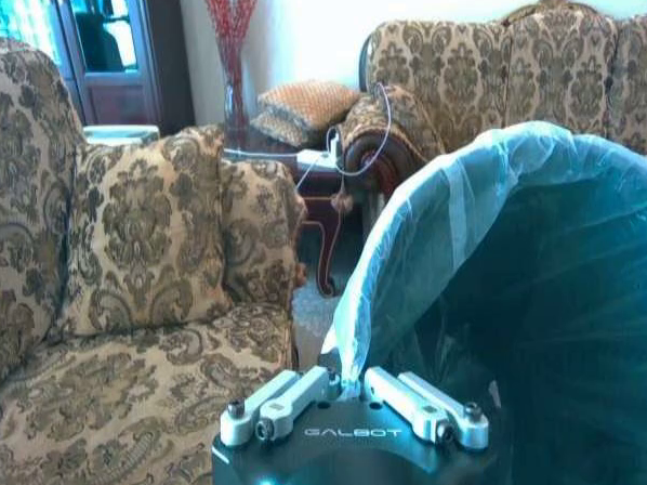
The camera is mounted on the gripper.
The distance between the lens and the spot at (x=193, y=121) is 2.233 m.
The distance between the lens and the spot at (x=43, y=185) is 0.882 m.
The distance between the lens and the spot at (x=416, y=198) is 0.179 m.
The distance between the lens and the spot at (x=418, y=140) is 1.494 m.
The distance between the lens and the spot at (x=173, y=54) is 2.025 m.
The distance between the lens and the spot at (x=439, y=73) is 1.807 m.
